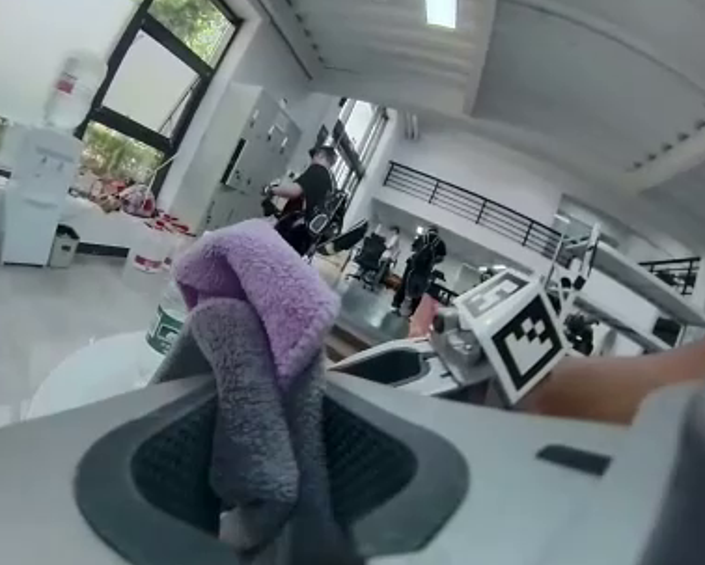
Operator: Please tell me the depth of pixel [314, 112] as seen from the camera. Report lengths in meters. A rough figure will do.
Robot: 3.55 meters
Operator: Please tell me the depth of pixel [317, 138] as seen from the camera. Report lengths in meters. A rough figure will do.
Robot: 3.98 meters
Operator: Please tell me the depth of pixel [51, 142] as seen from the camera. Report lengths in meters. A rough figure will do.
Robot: 0.78 meters
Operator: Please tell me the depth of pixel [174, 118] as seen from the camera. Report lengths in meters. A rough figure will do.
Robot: 1.96 meters
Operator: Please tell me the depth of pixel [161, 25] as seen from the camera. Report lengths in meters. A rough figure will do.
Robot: 1.29 meters
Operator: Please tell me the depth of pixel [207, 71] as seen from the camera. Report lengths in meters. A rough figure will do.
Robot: 1.96 meters
